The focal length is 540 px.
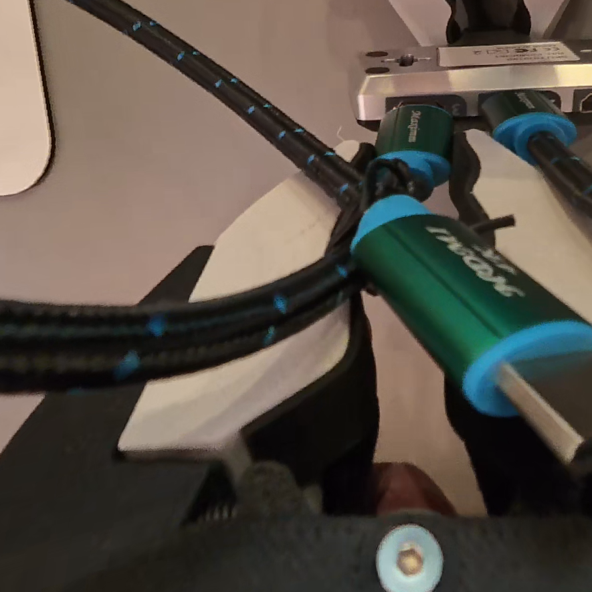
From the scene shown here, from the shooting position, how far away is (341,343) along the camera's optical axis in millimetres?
78

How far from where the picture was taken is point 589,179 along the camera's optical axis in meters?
0.083

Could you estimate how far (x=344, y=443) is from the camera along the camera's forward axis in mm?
80

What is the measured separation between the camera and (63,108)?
0.288 m

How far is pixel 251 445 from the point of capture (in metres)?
0.070

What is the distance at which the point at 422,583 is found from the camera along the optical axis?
0.183ft

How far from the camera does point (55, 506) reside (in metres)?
0.069

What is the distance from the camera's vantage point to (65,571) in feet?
0.211

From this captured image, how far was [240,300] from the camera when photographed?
0.069 m

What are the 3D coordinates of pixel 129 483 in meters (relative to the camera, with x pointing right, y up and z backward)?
(-0.017, -0.019, -0.070)
